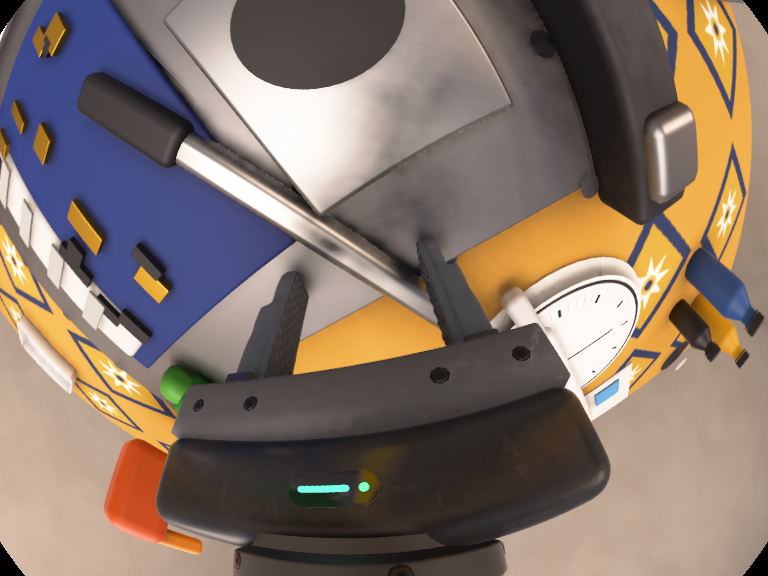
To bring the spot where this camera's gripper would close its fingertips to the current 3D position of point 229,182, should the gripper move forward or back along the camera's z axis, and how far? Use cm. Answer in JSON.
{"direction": "back", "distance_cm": 5.0}

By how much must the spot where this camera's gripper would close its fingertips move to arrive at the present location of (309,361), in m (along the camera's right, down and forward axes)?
(-0.050, 0.072, 0.071)

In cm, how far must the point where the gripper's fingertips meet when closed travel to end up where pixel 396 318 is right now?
6.2

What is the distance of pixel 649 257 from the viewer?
7.26 inches

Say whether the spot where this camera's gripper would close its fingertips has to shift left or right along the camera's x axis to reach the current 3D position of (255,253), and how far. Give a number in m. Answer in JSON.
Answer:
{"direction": "left", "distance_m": 0.054}

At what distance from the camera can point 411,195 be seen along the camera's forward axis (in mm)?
131

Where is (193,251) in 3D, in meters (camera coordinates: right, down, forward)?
(-0.107, -0.020, 0.129)

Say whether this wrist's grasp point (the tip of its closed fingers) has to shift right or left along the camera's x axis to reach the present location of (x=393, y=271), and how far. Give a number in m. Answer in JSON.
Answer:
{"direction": "right", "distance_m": 0.019}

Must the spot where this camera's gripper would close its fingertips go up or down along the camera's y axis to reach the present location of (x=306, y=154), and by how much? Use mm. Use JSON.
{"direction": "up", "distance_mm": 44}

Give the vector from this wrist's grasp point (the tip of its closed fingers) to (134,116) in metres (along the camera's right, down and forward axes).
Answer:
(-0.100, -0.069, -0.082)

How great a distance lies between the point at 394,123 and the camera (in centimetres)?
9.5

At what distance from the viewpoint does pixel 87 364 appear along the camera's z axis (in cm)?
23.2

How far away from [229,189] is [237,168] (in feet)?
0.033

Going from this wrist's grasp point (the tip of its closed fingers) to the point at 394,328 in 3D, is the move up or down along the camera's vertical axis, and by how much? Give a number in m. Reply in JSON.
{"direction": "down", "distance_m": 0.040}

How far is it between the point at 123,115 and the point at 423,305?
188mm

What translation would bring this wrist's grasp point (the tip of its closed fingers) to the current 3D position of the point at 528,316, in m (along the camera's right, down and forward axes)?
(0.116, 0.030, 0.024)

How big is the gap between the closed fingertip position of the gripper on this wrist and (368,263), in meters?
0.021

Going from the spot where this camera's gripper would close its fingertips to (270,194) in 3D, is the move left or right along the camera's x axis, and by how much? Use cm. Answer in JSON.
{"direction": "left", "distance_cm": 3.6}

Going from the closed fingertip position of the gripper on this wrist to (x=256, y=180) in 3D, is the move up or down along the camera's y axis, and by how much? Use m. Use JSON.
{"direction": "up", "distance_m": 0.037}
